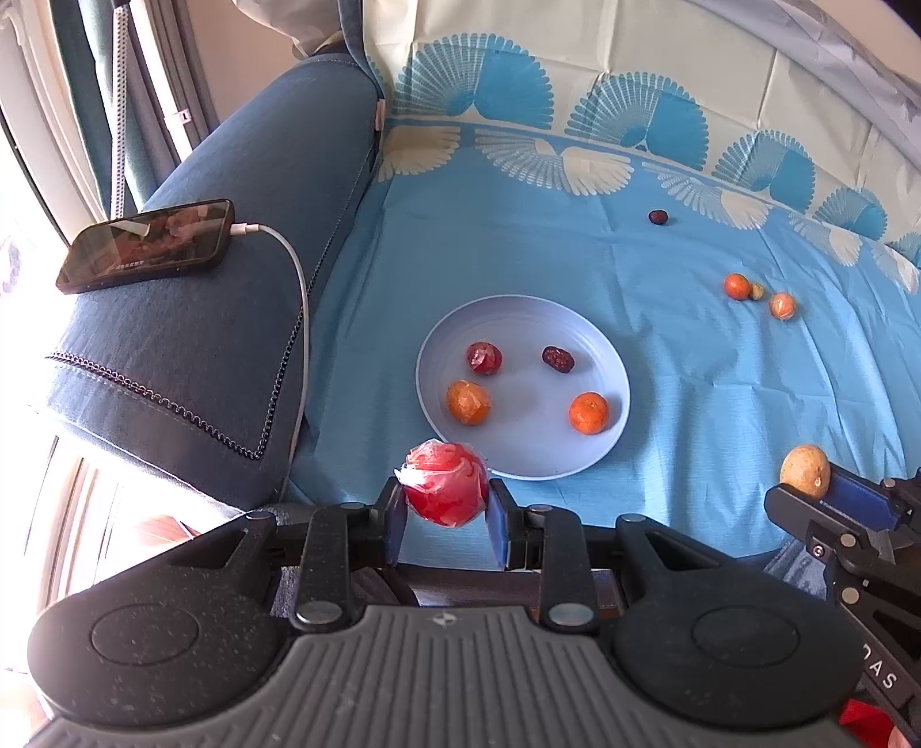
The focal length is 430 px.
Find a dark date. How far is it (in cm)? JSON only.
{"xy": [557, 358], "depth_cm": 39.9}
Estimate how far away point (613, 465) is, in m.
0.36
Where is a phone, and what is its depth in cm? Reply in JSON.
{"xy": [147, 244], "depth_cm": 26.1}
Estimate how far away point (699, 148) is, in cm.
59.3
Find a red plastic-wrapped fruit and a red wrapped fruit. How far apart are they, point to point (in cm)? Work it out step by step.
Red plastic-wrapped fruit: pixel (445, 482), depth: about 13.9 cm
Red wrapped fruit: pixel (484, 358), depth: about 38.6 cm
Offset across the image: about 6.5 cm
Depth offset = 38.6 - 13.9 = 24.7 cm
Distance = sqrt(offset across the image^2 + depth offset^2) = sqrt(6.5^2 + 24.7^2) = 25.5 cm
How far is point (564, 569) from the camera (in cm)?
7.5
